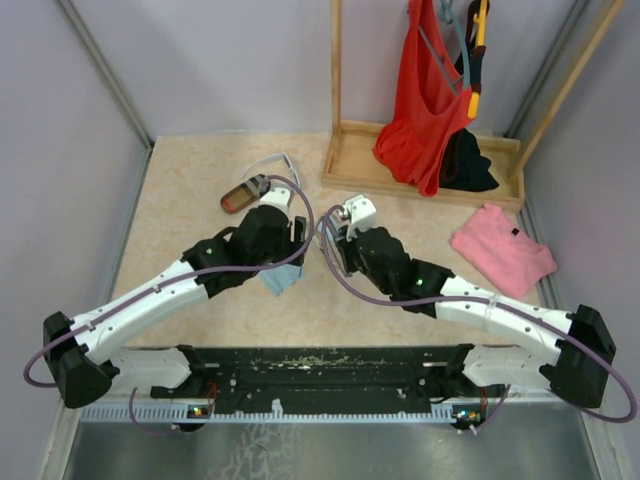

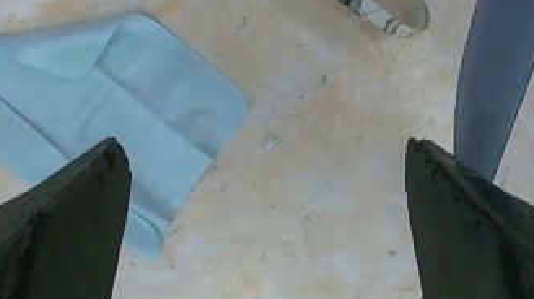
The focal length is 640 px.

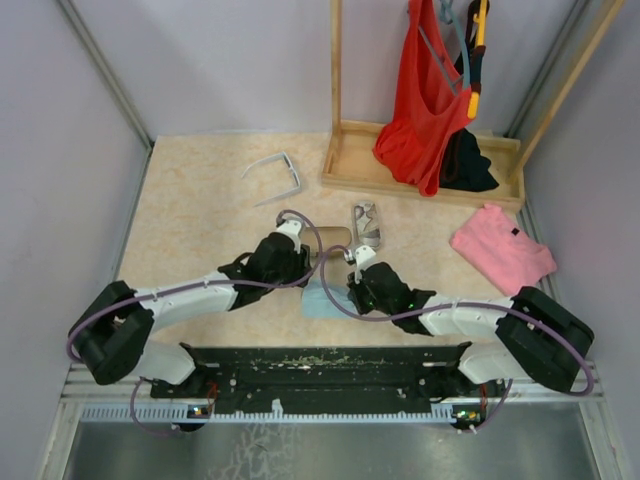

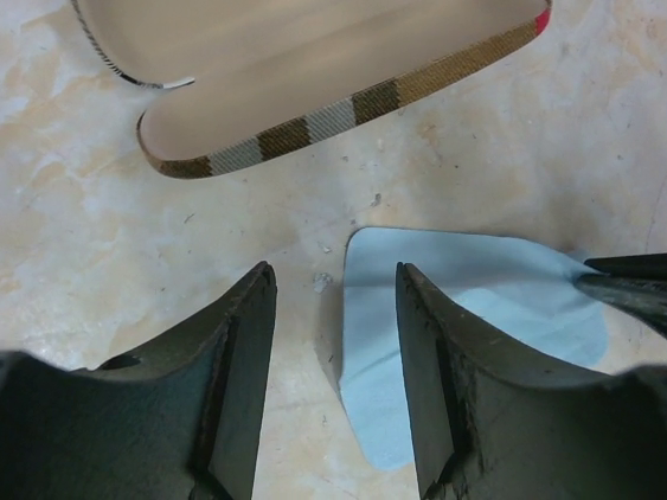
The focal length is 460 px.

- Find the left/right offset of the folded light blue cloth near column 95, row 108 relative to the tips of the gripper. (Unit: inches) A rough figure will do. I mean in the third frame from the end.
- Left 4 inches
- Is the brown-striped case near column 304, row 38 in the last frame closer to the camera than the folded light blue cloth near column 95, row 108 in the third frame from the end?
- Yes
